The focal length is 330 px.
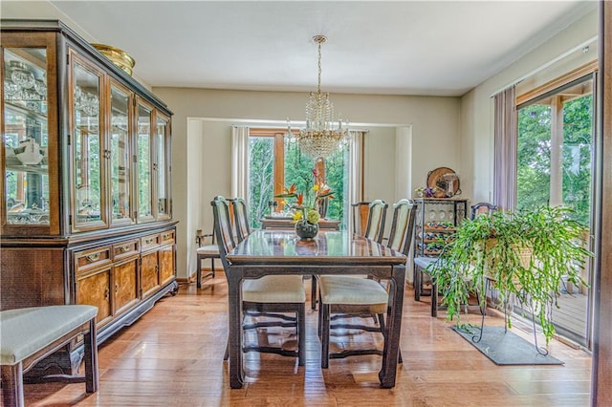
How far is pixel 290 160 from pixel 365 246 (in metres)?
3.20

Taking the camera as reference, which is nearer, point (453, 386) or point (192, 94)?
point (453, 386)

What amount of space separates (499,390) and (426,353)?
1.79 ft

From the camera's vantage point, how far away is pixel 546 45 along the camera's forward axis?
292 cm

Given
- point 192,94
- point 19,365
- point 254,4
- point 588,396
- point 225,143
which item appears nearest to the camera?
point 19,365

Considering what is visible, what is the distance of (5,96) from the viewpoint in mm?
1961

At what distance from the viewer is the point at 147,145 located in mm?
3361

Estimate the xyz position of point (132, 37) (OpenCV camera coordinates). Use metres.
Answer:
(-1.58, -1.51, 2.96)

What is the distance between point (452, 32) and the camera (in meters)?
2.80

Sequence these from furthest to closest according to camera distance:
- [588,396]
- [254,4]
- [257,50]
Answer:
[257,50] → [254,4] → [588,396]

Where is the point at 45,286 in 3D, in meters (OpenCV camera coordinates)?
(-1.60, 0.51, 2.00)

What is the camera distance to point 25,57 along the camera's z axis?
2020mm

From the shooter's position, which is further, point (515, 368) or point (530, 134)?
point (530, 134)

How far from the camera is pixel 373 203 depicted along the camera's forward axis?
3420 millimetres

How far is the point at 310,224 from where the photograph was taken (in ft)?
9.34

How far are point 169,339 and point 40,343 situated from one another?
3.93 feet

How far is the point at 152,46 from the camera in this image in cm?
312

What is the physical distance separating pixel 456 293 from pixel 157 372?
6.69 ft

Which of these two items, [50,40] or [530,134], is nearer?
[50,40]

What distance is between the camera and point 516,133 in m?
3.38

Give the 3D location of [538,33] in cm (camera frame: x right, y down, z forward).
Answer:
(201, -146, 281)

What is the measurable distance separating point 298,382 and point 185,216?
300 centimetres

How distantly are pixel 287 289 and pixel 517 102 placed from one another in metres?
3.08
